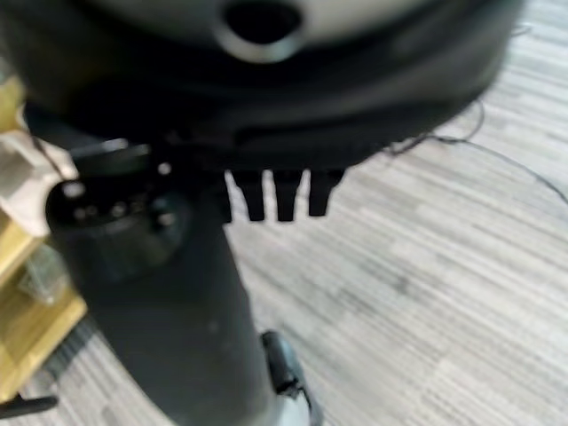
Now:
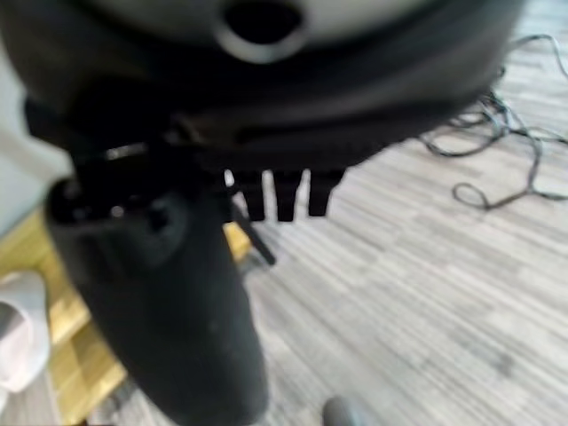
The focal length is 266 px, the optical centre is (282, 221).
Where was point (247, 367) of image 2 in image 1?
on the gripper
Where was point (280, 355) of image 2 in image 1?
hidden
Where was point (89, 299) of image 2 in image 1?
on the gripper
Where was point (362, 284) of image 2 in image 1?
[289, 232]
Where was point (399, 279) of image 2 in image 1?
[321, 223]
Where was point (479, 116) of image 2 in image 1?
hidden
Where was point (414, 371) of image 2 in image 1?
[332, 300]
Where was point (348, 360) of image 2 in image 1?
[278, 299]
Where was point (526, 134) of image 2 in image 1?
hidden
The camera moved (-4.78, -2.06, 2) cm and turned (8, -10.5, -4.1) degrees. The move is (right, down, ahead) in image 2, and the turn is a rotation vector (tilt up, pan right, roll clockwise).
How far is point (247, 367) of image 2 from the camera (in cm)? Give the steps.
In image 1: it moves with the camera, so can't triangulate
Depth ≈ 9.8 cm
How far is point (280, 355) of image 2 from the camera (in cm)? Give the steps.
In image 1: hidden, so can't triangulate
Depth ≈ 54.8 cm
